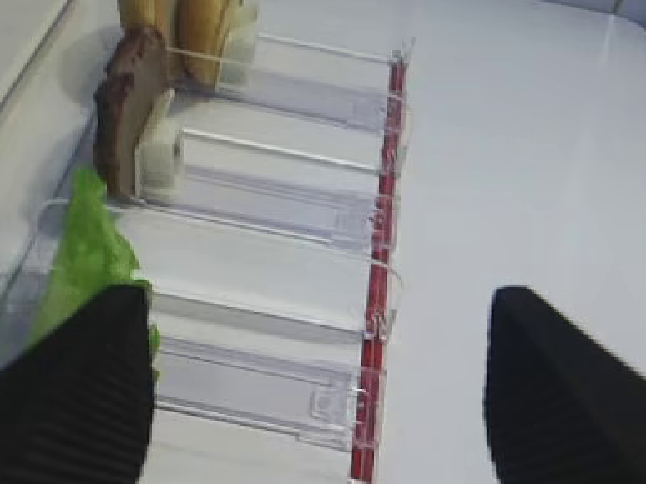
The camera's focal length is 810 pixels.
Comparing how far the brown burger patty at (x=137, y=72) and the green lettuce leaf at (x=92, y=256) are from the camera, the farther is the brown burger patty.
